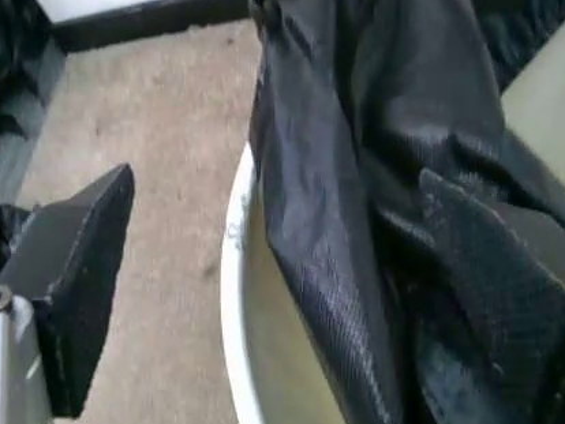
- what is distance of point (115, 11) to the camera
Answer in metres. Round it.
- 0.70 metres
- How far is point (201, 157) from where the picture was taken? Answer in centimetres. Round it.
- 60 centimetres
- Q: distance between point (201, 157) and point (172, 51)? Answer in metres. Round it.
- 0.18 metres
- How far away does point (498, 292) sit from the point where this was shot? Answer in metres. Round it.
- 0.11 metres
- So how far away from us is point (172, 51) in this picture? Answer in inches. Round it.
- 27 inches
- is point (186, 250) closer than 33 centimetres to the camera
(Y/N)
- N
